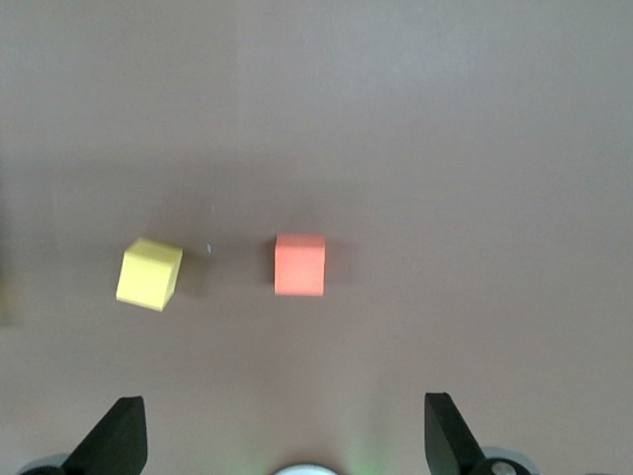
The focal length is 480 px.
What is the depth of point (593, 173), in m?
0.630
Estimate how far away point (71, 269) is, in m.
0.652
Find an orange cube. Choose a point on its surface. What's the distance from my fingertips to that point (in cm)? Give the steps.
Where the fingertips would meet: at (285, 403), depth ≈ 16.4 cm
Orange cube: at (298, 252), depth ≈ 59.2 cm
Ahead = object depth - fingertip depth = 59.2 - 16.4 = 42.8 cm
Right of the fingertips ≈ -1.2 cm
Down from the fingertips ≈ -3.2 cm
Distance = √(ahead² + right² + down²) = √(42.8² + (-1.2)² + (-3.2)²) = 42.9 cm
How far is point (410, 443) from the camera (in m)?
0.742
